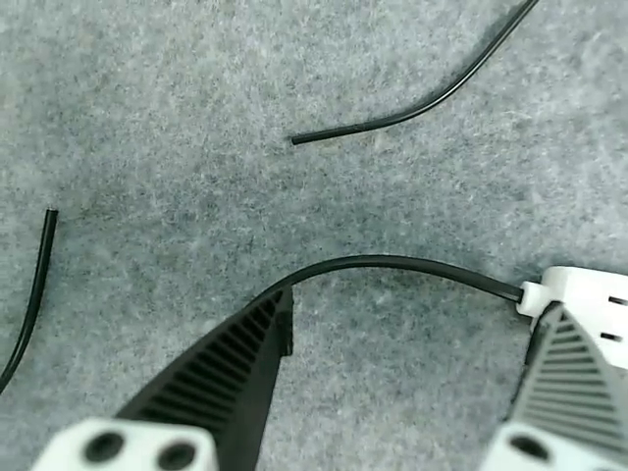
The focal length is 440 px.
Input: Looking at this photo, what's the depth of pixel x=164, y=58 in centimeters?
Output: 19.1 cm.
Input: Looking at this photo, what's the depth of pixel x=39, y=86 in centimeters?
Output: 20.1 cm.
Input: Looking at this photo, what's the depth of pixel x=49, y=248 in centimeters?
Output: 20.0 cm.
